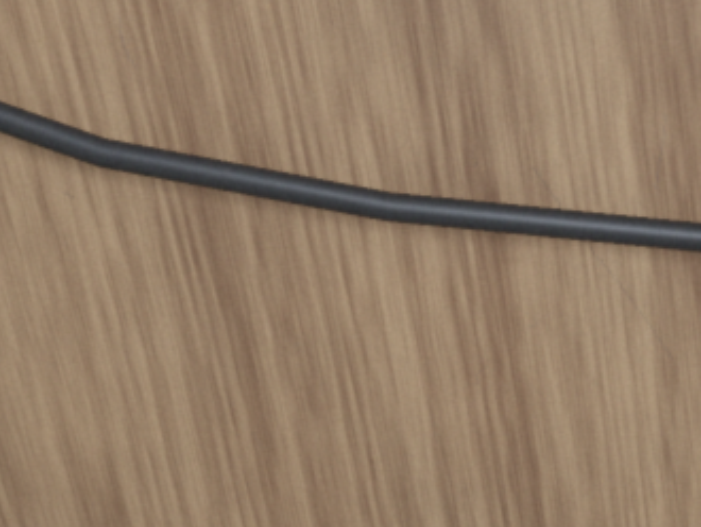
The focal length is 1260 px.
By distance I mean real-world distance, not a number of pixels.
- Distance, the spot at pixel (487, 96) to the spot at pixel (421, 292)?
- approximately 37 mm
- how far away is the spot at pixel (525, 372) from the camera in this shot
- approximately 235 mm
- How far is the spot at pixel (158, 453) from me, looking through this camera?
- approximately 239 mm
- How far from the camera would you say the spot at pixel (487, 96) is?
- approximately 220 mm
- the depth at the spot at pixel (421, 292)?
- approximately 230 mm
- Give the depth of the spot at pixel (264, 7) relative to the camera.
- approximately 214 mm
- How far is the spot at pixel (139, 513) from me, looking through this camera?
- approximately 242 mm
